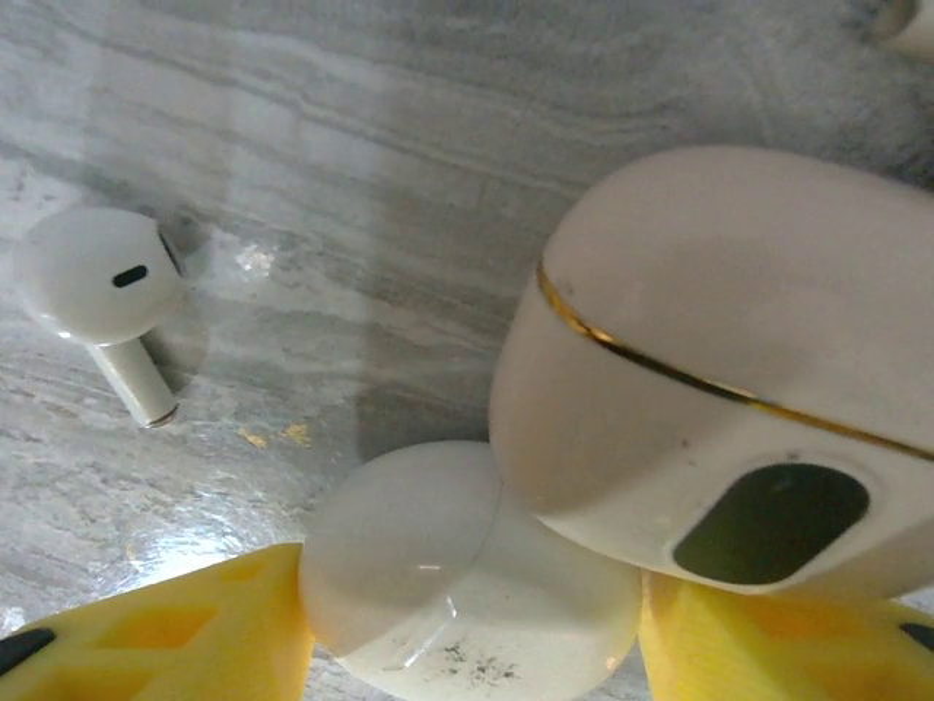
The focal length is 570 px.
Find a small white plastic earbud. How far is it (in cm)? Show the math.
Pixel: (95, 269)
Edge pixels: (83, 342), (170, 254)
Apparent size = √((170 − 83)² + (342 − 254)²) = 124 px
True size ≈ 1.4 cm
Distance from the camera = focal length × true size ÷ apparent size = 570 × 1.4 ÷ 124 = 6.4 cm
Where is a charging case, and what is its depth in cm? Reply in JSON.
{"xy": [711, 402], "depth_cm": 5.2}
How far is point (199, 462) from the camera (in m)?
0.093
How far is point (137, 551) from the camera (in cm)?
11.0
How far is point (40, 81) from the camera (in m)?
0.060
